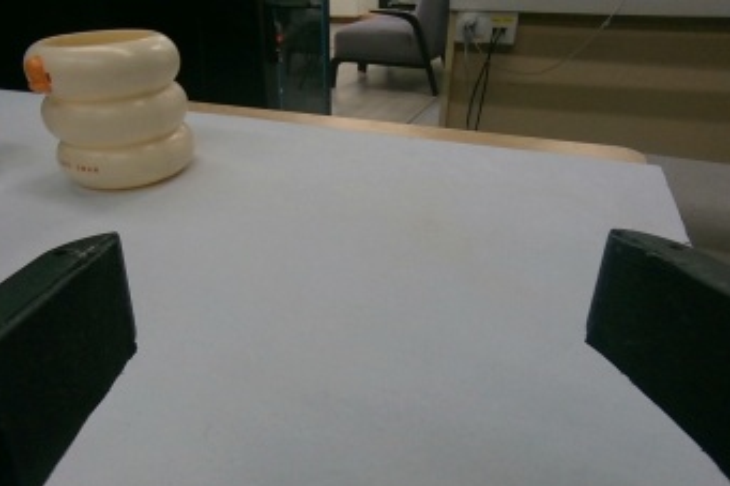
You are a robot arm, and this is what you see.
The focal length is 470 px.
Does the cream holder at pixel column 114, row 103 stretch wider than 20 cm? No
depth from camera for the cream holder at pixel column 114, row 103 Around 31.4 cm
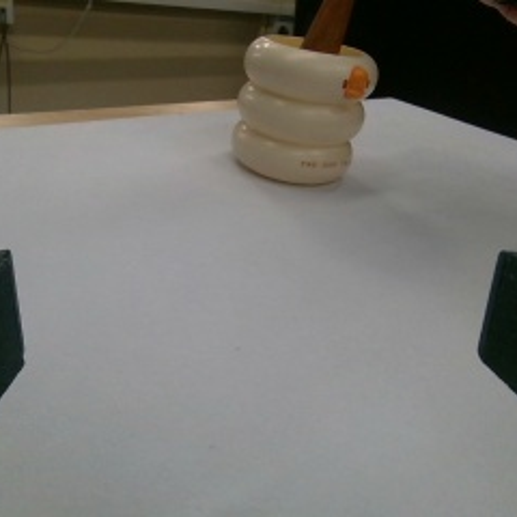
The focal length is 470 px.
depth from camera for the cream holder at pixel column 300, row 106 Around 34.2 cm
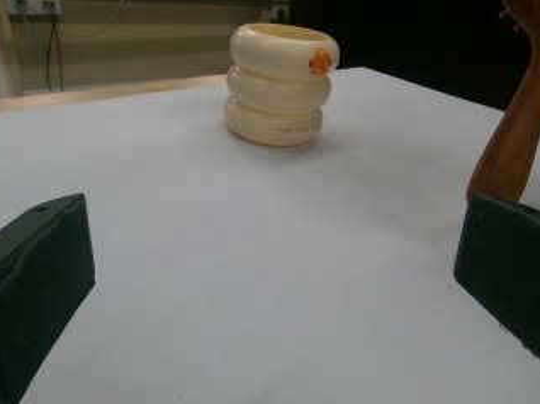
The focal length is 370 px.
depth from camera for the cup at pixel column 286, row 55 Around 31.0 cm
